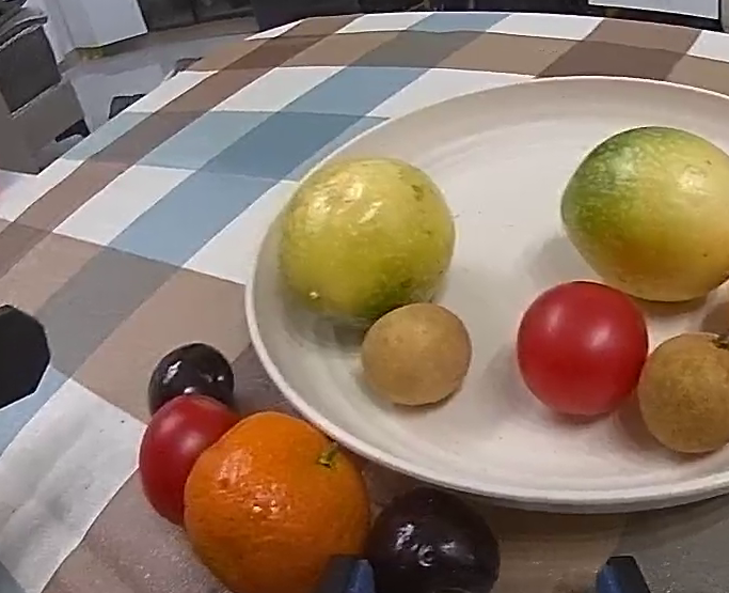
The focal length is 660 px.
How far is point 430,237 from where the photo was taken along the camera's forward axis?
184mm

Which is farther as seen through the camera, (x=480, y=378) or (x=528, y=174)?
(x=528, y=174)

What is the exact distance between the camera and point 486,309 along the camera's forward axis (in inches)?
7.86

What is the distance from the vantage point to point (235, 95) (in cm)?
41.8

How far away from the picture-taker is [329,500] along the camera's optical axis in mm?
126

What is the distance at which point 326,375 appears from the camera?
0.182 metres

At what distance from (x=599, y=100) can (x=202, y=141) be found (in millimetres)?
224

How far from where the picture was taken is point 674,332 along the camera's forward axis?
168 millimetres

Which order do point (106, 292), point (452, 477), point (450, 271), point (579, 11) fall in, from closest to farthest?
point (452, 477)
point (450, 271)
point (106, 292)
point (579, 11)

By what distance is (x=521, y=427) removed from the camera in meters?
0.161

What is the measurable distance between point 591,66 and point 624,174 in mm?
199

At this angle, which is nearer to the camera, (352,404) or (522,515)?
(522,515)

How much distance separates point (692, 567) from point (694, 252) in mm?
78

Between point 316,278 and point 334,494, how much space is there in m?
0.073

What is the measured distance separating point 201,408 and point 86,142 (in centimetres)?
36.5

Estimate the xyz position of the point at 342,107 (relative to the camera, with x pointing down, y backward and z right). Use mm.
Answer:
(-104, -351, -15)

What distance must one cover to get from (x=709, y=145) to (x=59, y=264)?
0.298 m

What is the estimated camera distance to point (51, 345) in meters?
0.263

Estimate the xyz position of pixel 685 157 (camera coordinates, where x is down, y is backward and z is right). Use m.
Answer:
(-0.039, -0.152, 0.080)

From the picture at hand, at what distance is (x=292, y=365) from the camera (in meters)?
0.177

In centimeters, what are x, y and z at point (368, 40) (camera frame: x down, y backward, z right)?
(-17.9, -43.5, -0.3)

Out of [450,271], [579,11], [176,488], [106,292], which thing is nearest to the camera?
[176,488]
